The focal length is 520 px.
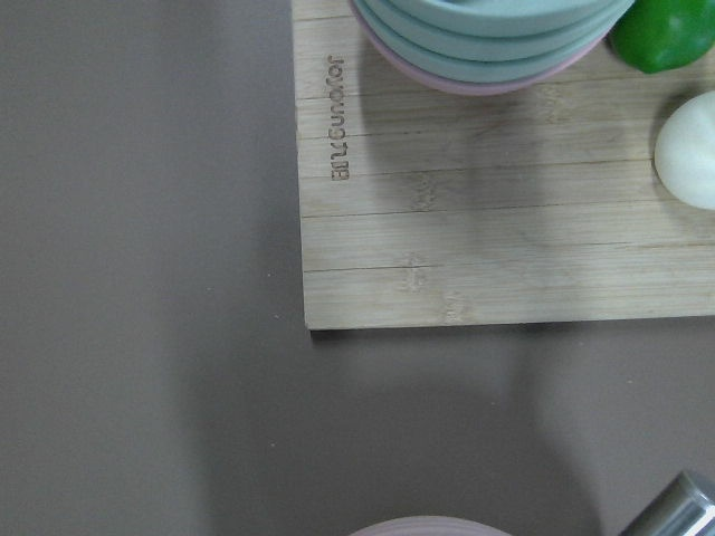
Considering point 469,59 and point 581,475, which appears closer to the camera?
point 469,59

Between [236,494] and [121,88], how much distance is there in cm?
25.7

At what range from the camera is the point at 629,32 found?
10.01 inches

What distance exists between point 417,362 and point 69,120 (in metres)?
0.259

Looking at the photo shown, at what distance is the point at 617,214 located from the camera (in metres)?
0.283

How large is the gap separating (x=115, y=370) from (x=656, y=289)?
1.047ft

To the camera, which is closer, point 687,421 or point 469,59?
point 469,59

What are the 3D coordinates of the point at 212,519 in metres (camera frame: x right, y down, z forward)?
(-0.089, 0.155, 0.315)

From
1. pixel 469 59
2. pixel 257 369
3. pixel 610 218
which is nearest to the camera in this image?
pixel 469 59

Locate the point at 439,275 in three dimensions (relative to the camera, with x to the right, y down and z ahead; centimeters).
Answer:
(4.5, 0.5, 29.0)

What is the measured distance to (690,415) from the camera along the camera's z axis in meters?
0.288

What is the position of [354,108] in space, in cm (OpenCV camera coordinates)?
(-0.2, -8.9, 29.3)

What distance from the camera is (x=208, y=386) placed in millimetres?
314

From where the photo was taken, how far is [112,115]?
31.7 centimetres

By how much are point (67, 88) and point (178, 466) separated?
0.797ft

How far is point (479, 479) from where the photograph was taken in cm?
29.9

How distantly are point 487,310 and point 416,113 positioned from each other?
0.386 feet

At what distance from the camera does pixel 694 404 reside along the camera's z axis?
288 mm

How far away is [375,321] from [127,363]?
6.17 inches

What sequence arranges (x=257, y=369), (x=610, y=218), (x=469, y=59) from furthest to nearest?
(x=257, y=369)
(x=610, y=218)
(x=469, y=59)

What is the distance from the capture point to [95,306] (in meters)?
0.319

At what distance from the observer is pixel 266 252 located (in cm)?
30.9

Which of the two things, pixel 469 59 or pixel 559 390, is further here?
pixel 559 390
